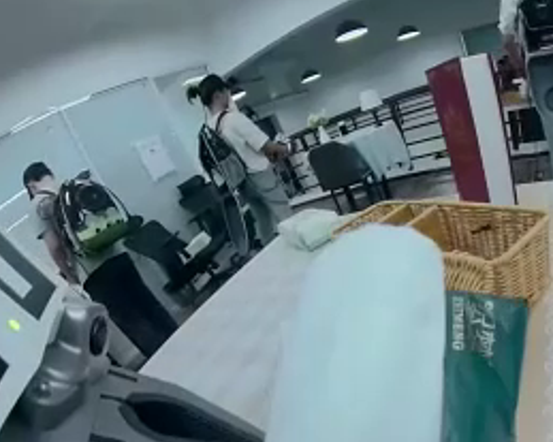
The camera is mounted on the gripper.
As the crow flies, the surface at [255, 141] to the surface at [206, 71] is 288cm.
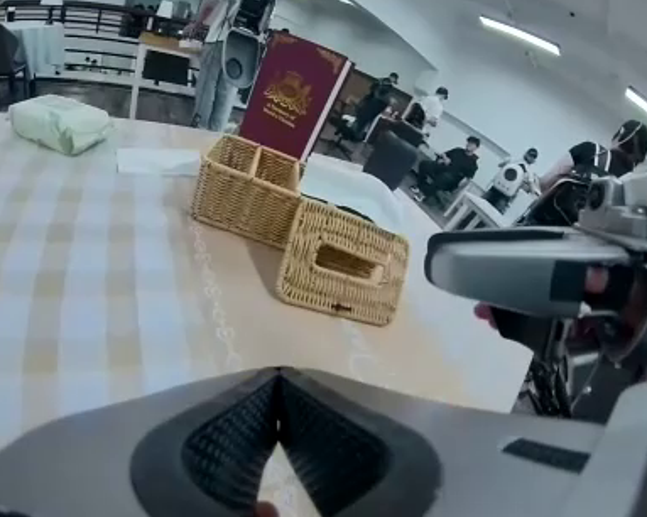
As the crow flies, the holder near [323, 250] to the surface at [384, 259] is 9cm.
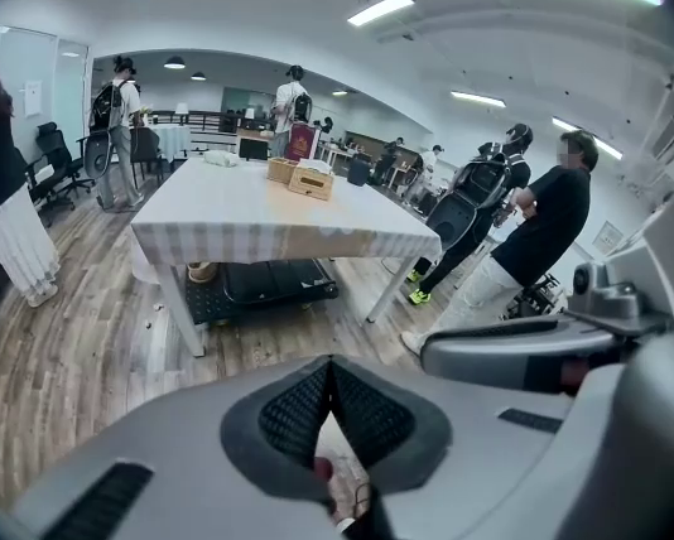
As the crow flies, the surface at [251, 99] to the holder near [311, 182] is 453cm.
